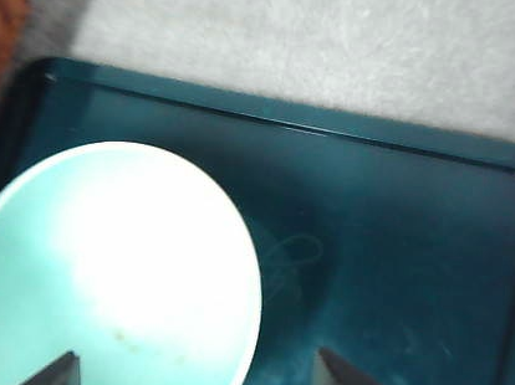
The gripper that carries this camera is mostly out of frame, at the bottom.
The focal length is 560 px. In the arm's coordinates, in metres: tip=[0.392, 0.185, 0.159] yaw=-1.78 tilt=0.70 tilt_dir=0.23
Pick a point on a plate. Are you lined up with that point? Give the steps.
Plate: at (408, 312)
Where the gripper would land if lowered vertically: (290, 373)
Offset right in the image ≈ 0.048 m
Offset up in the image ≈ 0.024 m
Image right, in the arm's axes = (cos(yaw), sin(yaw)) = (cos(-1.78), sin(-1.78)) = (-0.208, -0.978)
Image up, in the arm's axes = (-sin(yaw), cos(yaw)) = (0.978, -0.208)
Move = offset right × image right + offset up × image up = 0.048 × (-0.208, -0.978) + 0.024 × (0.978, -0.208) = (0.013, -0.052) m
Target = tip + move = (0.392, 0.185) + (0.013, -0.052) = (0.405, 0.133) m
Distance to move = √(0.013² + (-0.052)²) = 0.054 m
Lined up (within 0.02 m)? 0.054 ≥ 0.02, so no
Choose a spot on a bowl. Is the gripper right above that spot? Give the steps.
Bowl: at (103, 312)
Where the gripper would land if lowered vertically: (290, 373)
Offset right in the image ≈ -0.084 m
Offset up in the image ≈ 0.026 m
Image right, in the arm's axes = (cos(yaw), sin(yaw)) = (cos(-1.78), sin(-1.78)) = (-0.208, -0.978)
Image up, in the arm's axes = (-sin(yaw), cos(yaw)) = (0.978, -0.208)
Move = offset right × image right + offset up × image up = -0.084 × (-0.208, -0.978) + 0.026 × (0.978, -0.208) = (0.043, 0.077) m
Target = tip + move = (0.392, 0.185) + (0.043, 0.077) = (0.435, 0.262) m
Distance to move = √(0.043² + 0.077²) = 0.088 m
Lined up (within 0.02 m)? 0.088 ≥ 0.02, so no
